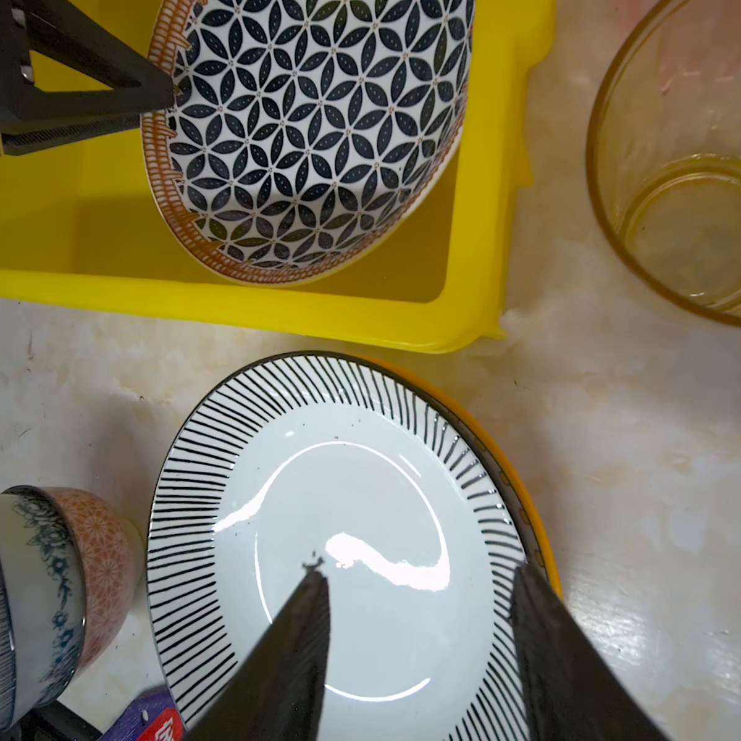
20 inches forward along the gripper axis — would that still leave it short of the petal-patterned plate at (302, 145)?
no
10 inches forward along the gripper axis — would that still leave it short of the striped plate at (318, 461)?
no
Up or down in my own frame, to aim at the petal-patterned plate at (302, 145)?
up
In this wrist-cam shot, is the striped plate at (318, 461) on the left or the right side of the fingers?
left
Does the petal-patterned plate at (302, 145) lie on the left-hand or right-hand side of the gripper?
left
